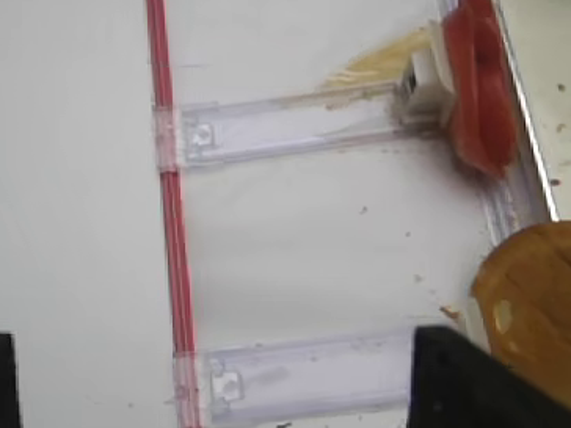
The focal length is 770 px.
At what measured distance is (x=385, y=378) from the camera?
1.242 feet

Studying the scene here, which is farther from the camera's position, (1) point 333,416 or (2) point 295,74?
(2) point 295,74

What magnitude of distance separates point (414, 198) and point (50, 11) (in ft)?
0.782

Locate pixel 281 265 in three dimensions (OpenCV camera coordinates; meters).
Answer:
(-0.002, 0.027, 0.397)

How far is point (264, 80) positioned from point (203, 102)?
3.6 centimetres

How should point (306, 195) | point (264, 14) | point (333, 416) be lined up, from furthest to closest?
point (264, 14) → point (306, 195) → point (333, 416)

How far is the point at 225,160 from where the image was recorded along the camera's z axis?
41.6 centimetres

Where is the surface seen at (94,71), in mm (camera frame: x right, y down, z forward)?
(-110, -82, 434)

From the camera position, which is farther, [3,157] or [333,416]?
[3,157]

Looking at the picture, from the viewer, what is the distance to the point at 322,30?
441 millimetres

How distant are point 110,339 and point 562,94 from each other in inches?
10.59

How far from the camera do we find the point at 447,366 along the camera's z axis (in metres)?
0.104

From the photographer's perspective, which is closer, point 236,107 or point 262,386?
point 262,386

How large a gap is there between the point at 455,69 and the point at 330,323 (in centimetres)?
13.6

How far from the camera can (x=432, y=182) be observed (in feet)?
1.347

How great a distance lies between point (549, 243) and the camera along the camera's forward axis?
352 millimetres

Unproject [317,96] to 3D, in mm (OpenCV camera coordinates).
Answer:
(18, -65, 427)

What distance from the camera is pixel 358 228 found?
0.403 metres

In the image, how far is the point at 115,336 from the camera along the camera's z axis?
0.386m

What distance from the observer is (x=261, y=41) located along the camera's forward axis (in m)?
0.439

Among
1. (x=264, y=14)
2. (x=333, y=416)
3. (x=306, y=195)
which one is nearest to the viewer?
(x=333, y=416)

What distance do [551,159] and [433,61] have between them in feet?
0.277

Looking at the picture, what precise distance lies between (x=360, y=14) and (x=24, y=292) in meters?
0.242
